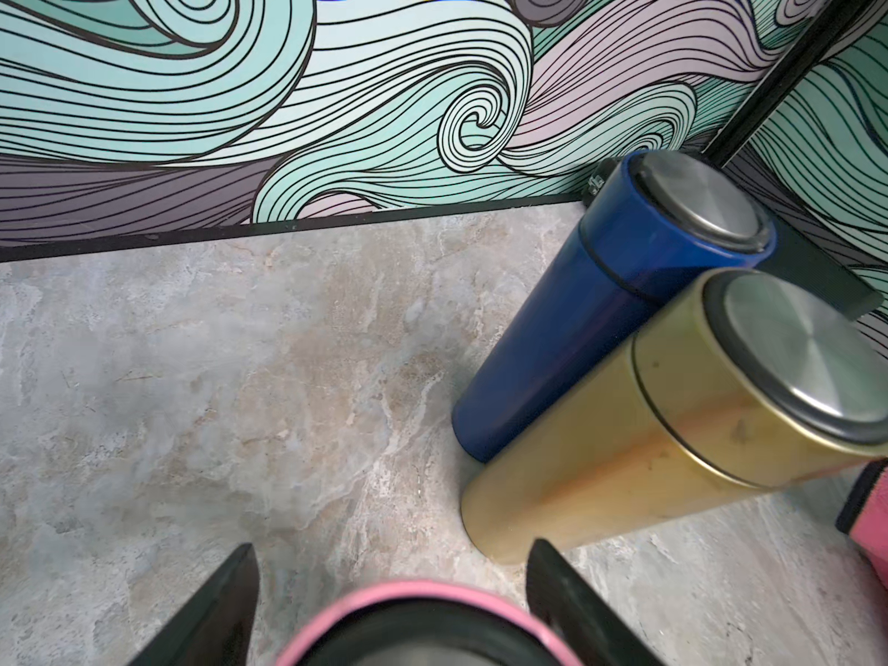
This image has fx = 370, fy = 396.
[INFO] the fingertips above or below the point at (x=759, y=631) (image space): above
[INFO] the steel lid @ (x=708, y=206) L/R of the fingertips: right
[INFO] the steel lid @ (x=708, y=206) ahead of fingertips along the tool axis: 8.5 centimetres
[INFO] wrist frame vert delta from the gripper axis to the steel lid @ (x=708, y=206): 6.6 centimetres up
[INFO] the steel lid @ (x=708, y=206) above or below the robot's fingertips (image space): above
